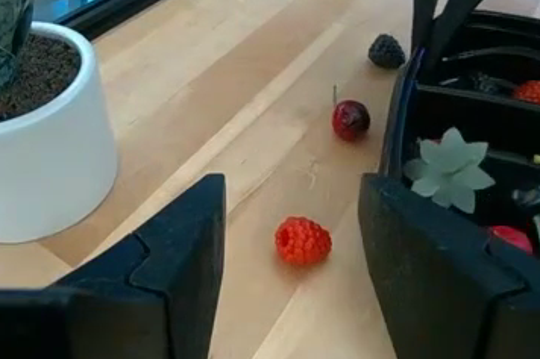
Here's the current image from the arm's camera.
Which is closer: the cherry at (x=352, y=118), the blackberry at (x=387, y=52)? the cherry
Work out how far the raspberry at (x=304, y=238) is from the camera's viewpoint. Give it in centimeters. approximately 23.0 cm
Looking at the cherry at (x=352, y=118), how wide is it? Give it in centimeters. approximately 2.3 cm
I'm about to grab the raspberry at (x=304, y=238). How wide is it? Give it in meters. approximately 0.027 m
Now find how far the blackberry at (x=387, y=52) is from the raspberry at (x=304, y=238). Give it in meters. approximately 0.180 m
